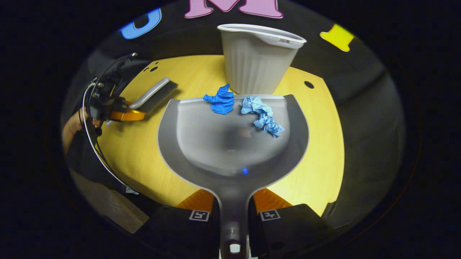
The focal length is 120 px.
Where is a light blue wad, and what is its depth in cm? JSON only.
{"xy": [264, 116], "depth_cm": 17.5}
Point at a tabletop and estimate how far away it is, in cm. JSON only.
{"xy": [308, 85], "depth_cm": 38.0}
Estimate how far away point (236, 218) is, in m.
0.075
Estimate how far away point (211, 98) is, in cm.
17.8
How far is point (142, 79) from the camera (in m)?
0.444
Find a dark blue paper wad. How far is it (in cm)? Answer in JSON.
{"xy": [220, 101], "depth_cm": 17.8}
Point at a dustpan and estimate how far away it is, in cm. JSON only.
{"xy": [230, 151], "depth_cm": 16.6}
